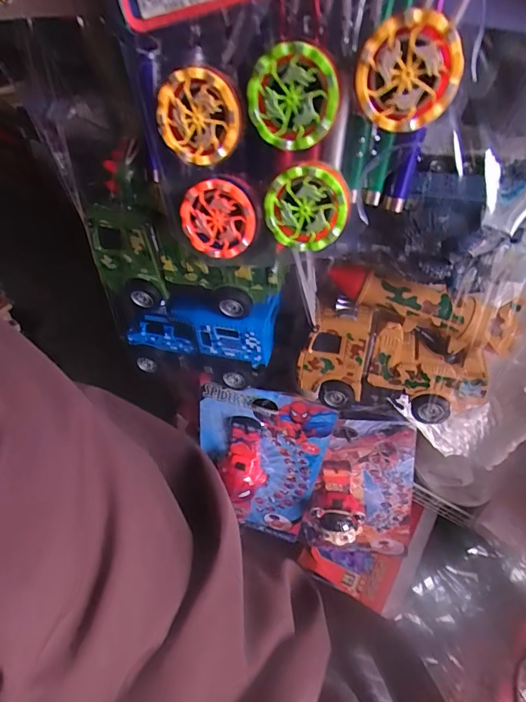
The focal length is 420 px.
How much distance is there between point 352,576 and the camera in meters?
0.595

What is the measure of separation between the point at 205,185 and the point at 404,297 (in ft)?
0.546

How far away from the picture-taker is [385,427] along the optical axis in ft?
1.353

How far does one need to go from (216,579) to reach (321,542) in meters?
0.465

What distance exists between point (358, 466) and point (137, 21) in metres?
0.429

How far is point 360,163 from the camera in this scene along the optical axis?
226mm

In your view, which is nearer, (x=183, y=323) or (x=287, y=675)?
(x=287, y=675)

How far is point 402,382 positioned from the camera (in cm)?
32.9

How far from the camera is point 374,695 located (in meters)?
0.289

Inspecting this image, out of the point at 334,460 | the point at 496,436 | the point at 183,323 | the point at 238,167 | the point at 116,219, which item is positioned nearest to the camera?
the point at 238,167

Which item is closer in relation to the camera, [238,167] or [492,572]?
[238,167]

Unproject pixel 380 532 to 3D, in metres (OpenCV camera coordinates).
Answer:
(0.154, 0.237, 0.545)

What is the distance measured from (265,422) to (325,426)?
62 mm

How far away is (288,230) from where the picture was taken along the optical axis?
0.724 ft

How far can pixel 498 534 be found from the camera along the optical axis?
0.532 metres

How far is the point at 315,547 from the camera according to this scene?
620 millimetres

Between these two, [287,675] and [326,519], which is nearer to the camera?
[287,675]

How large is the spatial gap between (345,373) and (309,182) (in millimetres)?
174

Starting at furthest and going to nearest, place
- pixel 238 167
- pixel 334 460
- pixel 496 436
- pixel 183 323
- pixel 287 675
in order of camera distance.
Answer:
pixel 334 460 → pixel 496 436 → pixel 183 323 → pixel 238 167 → pixel 287 675

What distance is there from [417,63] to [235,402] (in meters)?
0.311

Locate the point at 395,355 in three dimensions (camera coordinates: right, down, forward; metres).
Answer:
(0.103, 0.003, 0.323)

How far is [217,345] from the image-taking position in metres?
0.356

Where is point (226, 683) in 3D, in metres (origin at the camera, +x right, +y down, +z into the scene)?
(-0.015, 0.135, 0.168)
